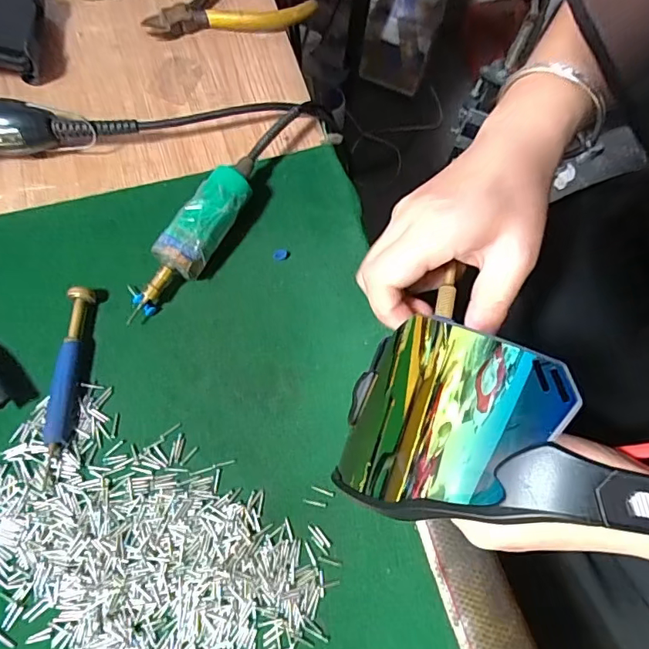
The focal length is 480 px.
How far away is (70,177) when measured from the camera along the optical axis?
31.2 centimetres

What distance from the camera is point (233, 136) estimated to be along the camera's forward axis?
0.331 meters

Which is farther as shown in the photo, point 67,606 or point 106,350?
point 106,350

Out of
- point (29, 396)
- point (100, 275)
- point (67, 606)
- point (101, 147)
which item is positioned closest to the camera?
point (67, 606)

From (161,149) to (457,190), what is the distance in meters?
0.200

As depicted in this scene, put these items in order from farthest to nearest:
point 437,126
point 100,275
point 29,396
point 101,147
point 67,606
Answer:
point 437,126, point 101,147, point 100,275, point 29,396, point 67,606

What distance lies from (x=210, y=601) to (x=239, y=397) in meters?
0.101

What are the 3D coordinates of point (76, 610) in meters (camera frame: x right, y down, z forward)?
(-0.118, 0.136, 0.218)

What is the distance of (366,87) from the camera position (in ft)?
4.145

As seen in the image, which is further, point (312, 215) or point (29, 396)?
point (312, 215)

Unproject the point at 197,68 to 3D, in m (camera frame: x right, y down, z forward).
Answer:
(-0.090, -0.180, 0.349)

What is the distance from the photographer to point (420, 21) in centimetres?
125.4

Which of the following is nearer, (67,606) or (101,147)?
(67,606)

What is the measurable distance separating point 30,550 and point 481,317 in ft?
0.820

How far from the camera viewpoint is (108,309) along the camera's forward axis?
0.909 ft

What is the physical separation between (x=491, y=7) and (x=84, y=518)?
1732 millimetres

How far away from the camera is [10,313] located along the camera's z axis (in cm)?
27.3

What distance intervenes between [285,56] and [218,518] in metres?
0.315

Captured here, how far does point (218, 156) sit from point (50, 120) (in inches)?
4.01

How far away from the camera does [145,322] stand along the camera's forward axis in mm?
275

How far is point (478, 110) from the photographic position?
3.121 feet

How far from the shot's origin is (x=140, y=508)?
237mm

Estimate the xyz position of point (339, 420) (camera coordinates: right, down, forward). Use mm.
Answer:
(8, 53, 261)
